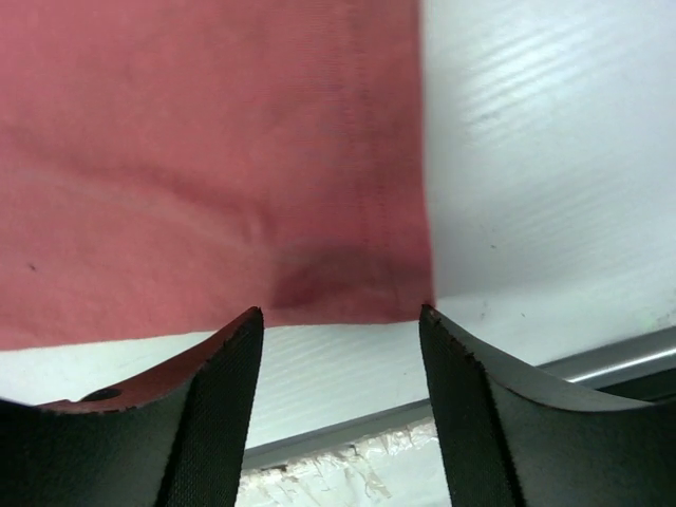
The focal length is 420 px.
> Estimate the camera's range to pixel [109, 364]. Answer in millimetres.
About 189 mm.
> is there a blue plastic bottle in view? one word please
no
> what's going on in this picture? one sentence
two dark gripper fingers are reaching toward the edge of a piece of reddish fabric lying on a white surface.
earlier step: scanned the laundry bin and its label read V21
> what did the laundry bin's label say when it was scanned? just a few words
it said V21
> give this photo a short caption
gripper over red fabric
